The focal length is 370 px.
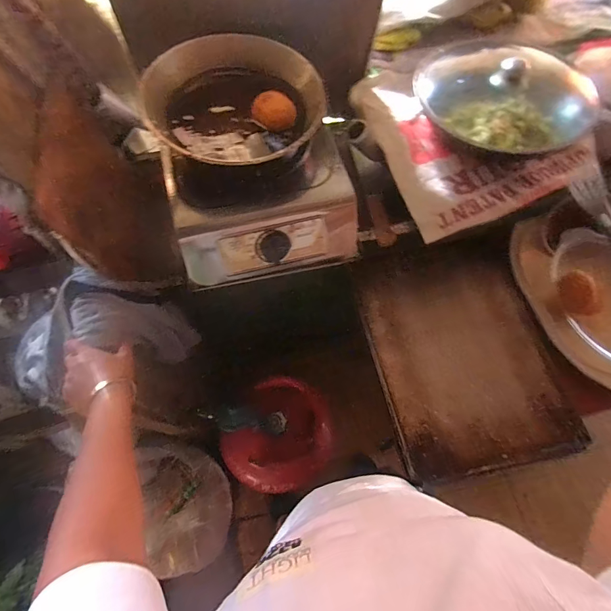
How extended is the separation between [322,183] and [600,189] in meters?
0.384

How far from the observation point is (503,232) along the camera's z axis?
30.90 inches

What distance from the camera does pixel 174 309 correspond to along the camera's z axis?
82.9cm

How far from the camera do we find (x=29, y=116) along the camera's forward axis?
474mm

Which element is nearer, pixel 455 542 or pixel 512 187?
pixel 455 542

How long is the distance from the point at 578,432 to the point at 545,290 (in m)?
0.264

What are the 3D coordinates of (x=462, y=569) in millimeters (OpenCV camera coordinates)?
(104, 174, 245)

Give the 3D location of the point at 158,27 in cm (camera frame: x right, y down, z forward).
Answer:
(-28.2, -53.3, 69.1)

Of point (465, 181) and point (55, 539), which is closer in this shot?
point (55, 539)

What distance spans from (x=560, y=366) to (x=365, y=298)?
0.386m

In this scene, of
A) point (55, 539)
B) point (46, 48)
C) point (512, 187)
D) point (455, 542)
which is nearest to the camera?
point (455, 542)

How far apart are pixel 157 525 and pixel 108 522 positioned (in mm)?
618

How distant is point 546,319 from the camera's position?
2.341 ft

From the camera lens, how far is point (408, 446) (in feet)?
2.153

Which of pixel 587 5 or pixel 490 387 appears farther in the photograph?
pixel 587 5

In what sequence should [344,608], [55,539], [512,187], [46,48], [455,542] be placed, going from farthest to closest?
[512,187] > [46,48] > [55,539] > [455,542] > [344,608]

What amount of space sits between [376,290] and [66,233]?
1.807 feet

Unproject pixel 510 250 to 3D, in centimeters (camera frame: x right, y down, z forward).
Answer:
(43.3, -11.6, 77.6)

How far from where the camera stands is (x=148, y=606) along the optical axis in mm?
256

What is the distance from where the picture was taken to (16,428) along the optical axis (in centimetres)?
81.8

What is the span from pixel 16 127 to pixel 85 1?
0.935 feet

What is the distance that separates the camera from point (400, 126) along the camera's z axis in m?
0.637

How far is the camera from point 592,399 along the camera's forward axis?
657 millimetres
